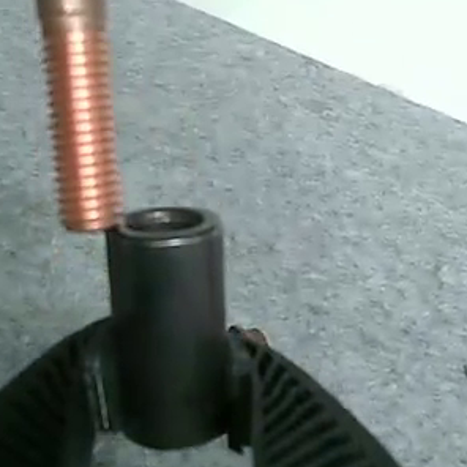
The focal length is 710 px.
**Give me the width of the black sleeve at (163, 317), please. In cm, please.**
1.9 cm

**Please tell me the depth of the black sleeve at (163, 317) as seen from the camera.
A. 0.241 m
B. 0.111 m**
B

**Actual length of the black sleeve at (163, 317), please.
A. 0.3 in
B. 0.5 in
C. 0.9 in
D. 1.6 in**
D

